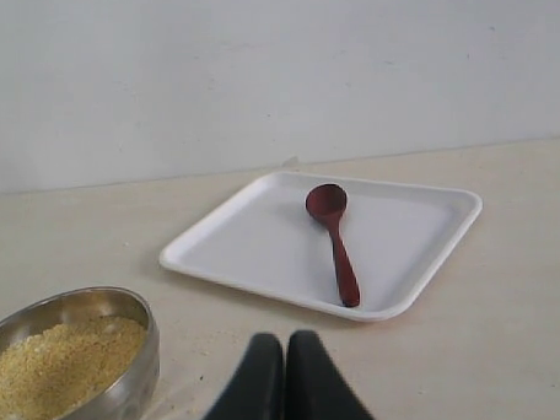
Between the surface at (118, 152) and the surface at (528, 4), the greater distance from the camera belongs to the surface at (118, 152).
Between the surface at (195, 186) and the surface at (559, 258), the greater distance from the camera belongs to the surface at (195, 186).
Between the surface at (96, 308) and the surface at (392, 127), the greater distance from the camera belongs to the surface at (392, 127).
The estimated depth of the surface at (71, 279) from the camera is 60.1 cm.
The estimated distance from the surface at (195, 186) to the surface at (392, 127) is 24.4 cm.
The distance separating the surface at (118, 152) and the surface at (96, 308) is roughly 36.5 cm.
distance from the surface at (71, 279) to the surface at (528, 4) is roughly 51.4 cm
